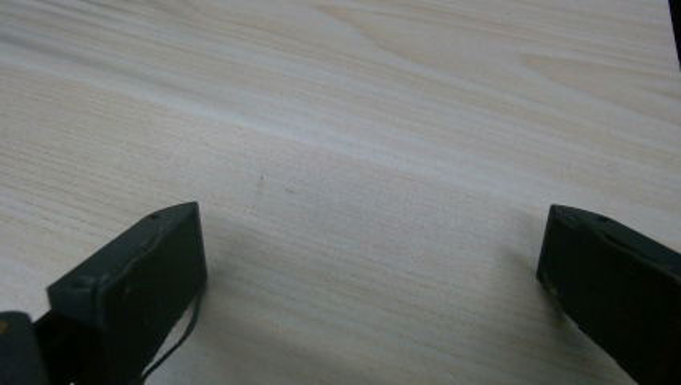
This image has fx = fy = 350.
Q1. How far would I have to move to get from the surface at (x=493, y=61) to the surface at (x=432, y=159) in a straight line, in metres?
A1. The distance is about 0.055 m.

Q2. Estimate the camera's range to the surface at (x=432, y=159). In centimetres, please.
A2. It's 11.8 cm away.

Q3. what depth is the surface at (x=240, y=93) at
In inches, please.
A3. Close to 5.1 in.

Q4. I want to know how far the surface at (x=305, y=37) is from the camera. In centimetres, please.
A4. Depth: 14.4 cm.

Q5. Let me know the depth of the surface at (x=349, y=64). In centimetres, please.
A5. About 13.7 cm.

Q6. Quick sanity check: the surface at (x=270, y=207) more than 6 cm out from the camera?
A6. yes

